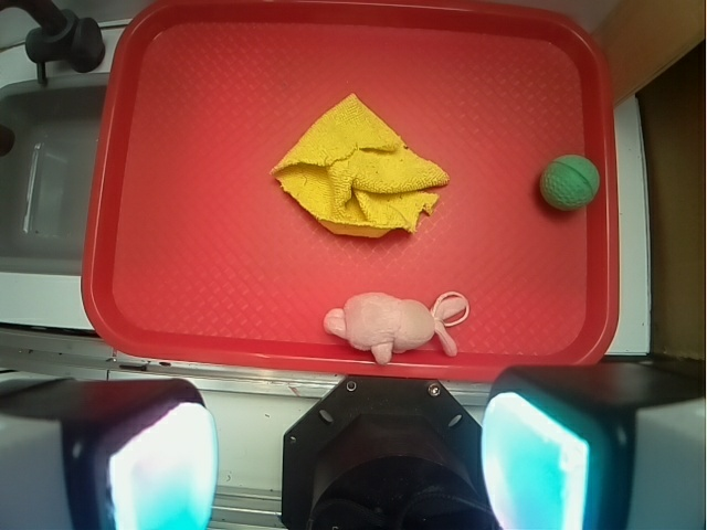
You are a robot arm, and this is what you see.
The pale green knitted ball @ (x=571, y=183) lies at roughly 25.9 centimetres from the camera.
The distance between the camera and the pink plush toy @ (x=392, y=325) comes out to 25.0 centimetres.
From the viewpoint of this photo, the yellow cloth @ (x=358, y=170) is 28.4 centimetres away.
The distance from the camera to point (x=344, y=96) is 30.3 centimetres.
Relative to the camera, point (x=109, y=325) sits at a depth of 28.3 centimetres.
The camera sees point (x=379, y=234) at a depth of 28.6 centimetres.
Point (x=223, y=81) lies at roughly 30.6 centimetres from the camera.
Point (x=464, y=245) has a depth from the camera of 29.2 centimetres.
